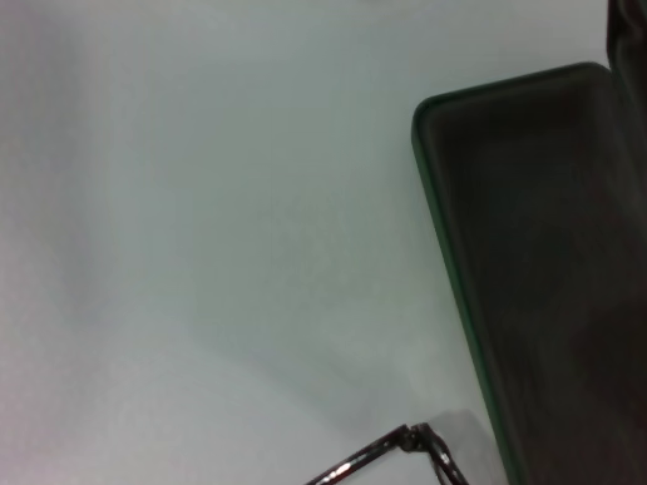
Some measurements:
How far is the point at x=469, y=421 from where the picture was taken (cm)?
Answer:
Maybe 23.1cm.
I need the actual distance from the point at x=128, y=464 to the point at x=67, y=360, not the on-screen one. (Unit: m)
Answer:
It comes to 0.038m.
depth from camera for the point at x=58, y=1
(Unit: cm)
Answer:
About 28.1cm.
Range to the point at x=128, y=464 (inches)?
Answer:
Maybe 9.1in.
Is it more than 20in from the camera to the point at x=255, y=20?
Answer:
no
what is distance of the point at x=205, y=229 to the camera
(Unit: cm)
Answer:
Estimated at 25.1cm.
